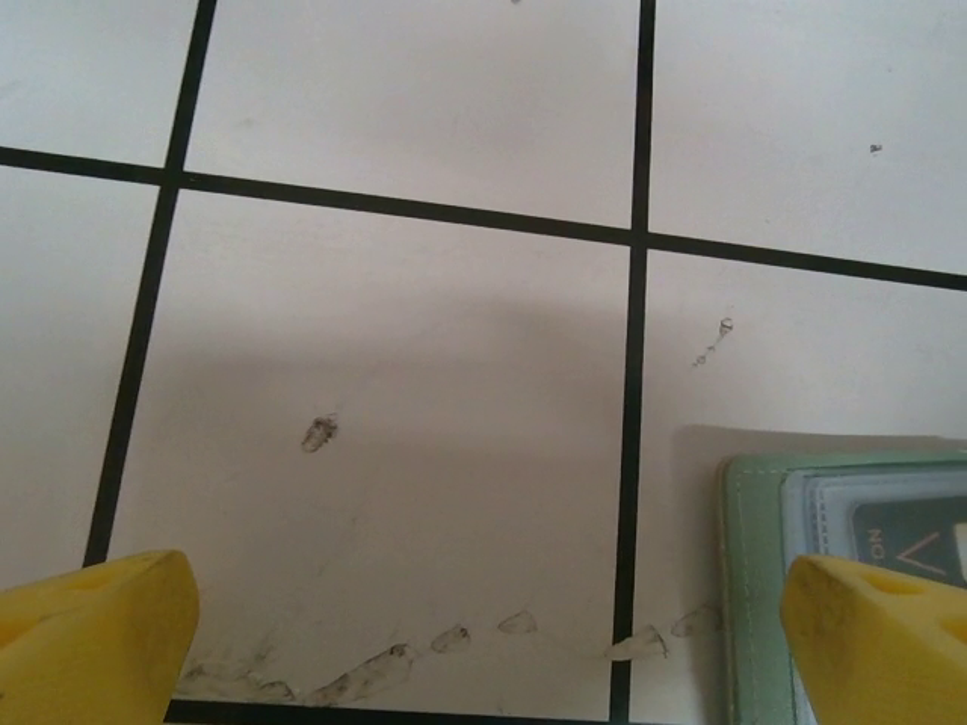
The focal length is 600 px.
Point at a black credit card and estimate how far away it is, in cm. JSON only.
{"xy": [908, 536], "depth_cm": 12.3}
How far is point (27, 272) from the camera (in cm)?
11.6
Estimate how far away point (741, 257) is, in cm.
13.4
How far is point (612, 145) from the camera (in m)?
0.135
